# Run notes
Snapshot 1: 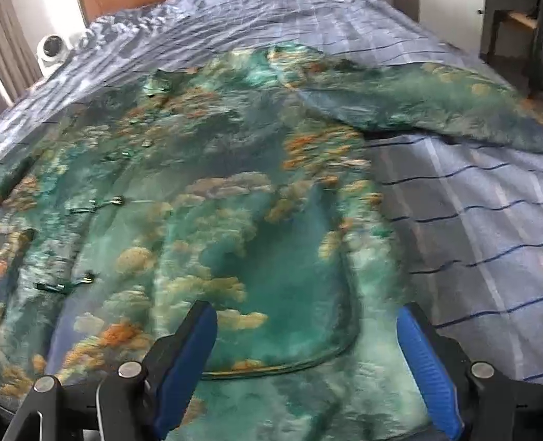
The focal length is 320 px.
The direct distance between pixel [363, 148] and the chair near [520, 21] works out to 1.896 m.
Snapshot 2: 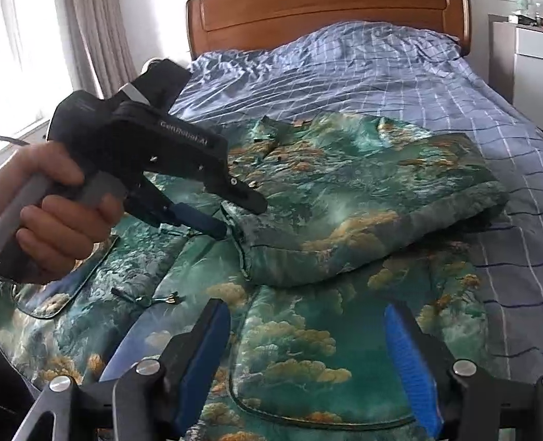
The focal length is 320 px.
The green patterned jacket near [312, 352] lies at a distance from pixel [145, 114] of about 0.187 m.
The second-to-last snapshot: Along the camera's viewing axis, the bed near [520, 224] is 0.209 m out.
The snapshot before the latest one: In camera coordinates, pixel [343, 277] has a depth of 0.195 m.
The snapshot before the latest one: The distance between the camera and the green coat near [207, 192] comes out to 0.276 m.
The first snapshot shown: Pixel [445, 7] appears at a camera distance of 1.222 m.
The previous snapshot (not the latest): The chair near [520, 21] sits 1.136 m from the camera.
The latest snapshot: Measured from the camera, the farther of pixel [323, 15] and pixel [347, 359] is pixel [323, 15].
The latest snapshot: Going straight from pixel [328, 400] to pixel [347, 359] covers 0.031 m.
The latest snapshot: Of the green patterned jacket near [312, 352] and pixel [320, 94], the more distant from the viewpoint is pixel [320, 94].
